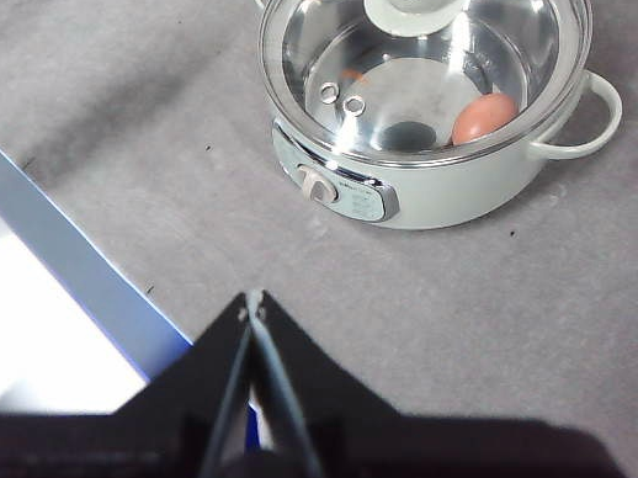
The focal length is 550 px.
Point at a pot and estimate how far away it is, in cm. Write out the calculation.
Location: (441, 182)
Opposite edges: (272, 114), (592, 13)
Size in pixels = √((592 - 272)² + (114 - 13)²) = 336 px
True size ≈ 23.6 cm
Distance from the camera = focal length × true size / size in pixels = 550 × 23.6 / 336 = 38.6 cm
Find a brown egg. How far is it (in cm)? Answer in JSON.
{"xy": [484, 117], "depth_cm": 42.7}
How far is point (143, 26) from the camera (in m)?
0.675
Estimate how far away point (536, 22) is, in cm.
43.3
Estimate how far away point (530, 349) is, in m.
0.436
